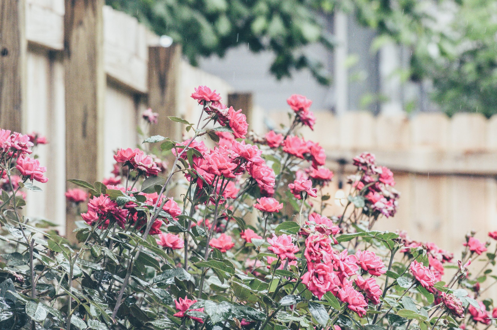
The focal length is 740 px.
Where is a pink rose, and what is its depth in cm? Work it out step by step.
Location: (353, 300)
Edges: (342, 287), (365, 314)
Size in the image = sqrt((365 - 342)^2 + (314 - 287)^2) = 35 px
Physical size: about 5.5 cm
Depth = focal length * physical size / size in the image = 740 * 5.5 / 35 = 116.3 cm
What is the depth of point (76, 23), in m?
1.67
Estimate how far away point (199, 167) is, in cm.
120.8
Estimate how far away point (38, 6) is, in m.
1.65
